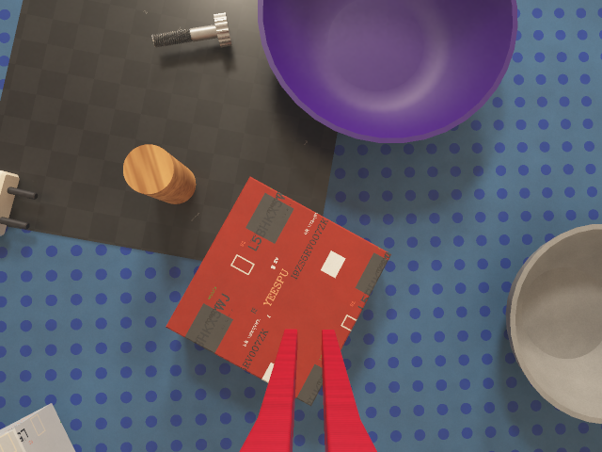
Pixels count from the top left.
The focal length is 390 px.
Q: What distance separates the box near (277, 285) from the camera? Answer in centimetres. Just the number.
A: 21.8
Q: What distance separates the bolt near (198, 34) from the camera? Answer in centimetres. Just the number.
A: 24.5
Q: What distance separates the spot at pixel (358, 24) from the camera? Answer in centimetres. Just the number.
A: 25.9
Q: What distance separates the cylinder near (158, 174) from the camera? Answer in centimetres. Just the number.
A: 20.3
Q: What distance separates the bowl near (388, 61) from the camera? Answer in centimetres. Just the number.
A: 25.8
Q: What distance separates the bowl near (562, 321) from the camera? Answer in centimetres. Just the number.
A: 25.4
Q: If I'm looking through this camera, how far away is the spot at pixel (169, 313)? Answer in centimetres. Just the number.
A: 24.9
